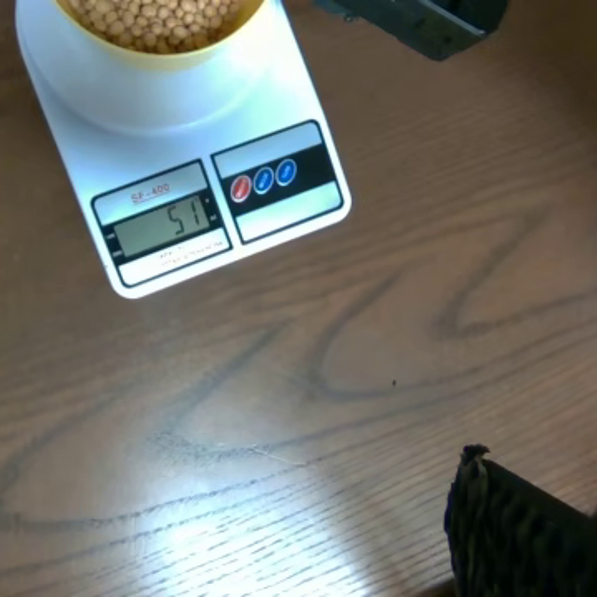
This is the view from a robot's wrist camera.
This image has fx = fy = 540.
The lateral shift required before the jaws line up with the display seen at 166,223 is 3 centimetres left.
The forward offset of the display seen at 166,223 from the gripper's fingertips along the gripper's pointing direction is 23 centimetres.
